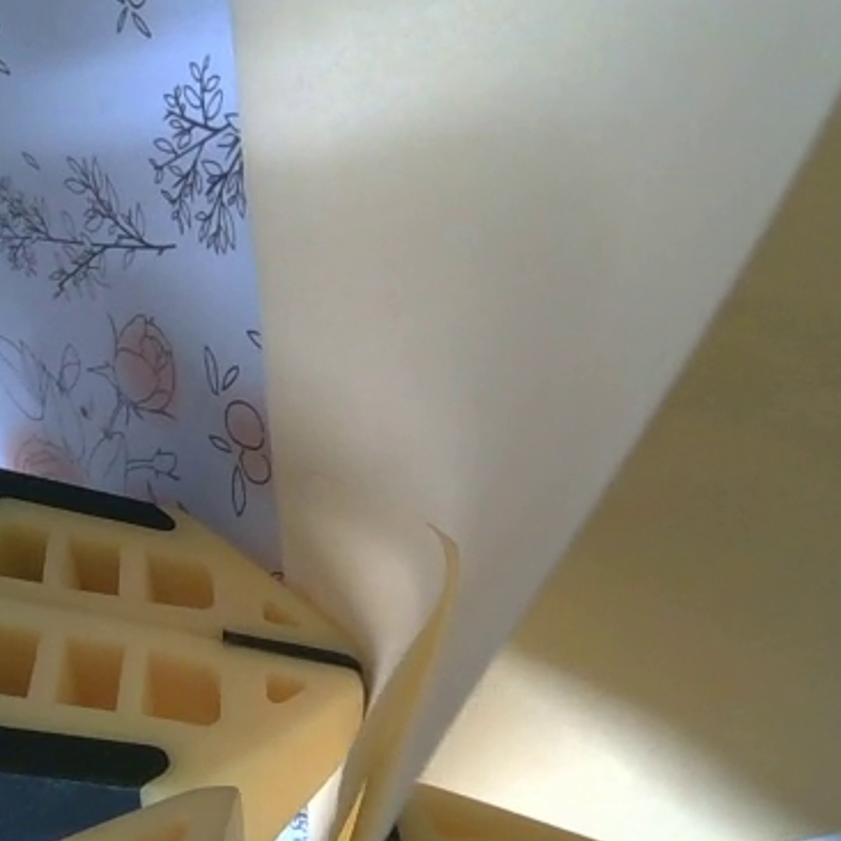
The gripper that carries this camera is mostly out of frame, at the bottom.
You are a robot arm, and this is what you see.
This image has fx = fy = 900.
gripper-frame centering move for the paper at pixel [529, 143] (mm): right 22 / up 64
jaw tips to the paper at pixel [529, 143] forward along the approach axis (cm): 2.7
